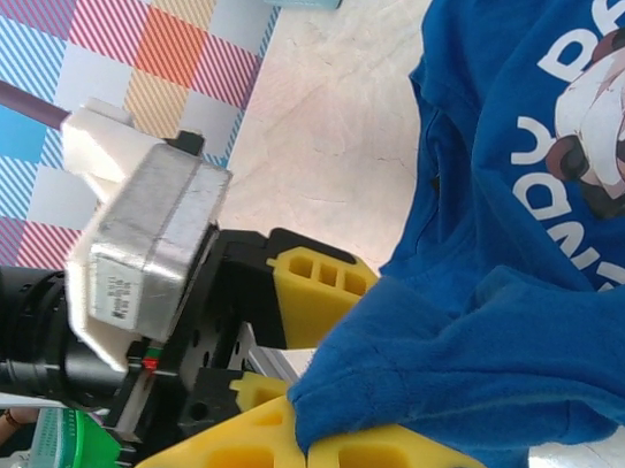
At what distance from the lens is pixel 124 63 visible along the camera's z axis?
64.1 centimetres

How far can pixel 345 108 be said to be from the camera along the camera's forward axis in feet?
1.566

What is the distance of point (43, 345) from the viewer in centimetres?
16.9

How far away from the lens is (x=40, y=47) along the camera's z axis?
0.586 meters

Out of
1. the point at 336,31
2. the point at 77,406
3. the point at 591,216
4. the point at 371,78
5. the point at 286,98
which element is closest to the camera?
the point at 77,406

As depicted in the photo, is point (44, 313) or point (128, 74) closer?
point (44, 313)

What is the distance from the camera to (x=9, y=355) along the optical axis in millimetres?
169

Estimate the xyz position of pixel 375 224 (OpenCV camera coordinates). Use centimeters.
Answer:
(5.6, -0.8, 40.4)

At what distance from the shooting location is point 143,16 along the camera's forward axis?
63.3 cm

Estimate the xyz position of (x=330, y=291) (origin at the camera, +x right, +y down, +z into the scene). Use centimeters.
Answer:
(0.7, 2.3, 18.3)

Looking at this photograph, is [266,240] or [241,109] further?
[241,109]

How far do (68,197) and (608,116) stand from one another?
66.8 cm

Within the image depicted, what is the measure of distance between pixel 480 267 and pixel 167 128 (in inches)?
21.87

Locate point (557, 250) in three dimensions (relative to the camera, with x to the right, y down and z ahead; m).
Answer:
(0.129, 0.009, 0.240)

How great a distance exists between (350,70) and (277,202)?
0.173 m

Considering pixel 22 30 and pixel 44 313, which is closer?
pixel 44 313

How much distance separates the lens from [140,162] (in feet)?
0.397

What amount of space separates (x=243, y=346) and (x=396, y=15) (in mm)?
366

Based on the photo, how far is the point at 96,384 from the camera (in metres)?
0.169

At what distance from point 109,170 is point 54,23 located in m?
0.599

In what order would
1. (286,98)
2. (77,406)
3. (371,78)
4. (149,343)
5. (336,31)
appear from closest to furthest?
(149,343)
(77,406)
(371,78)
(336,31)
(286,98)

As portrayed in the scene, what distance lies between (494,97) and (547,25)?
0.049 metres

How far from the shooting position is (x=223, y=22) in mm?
688
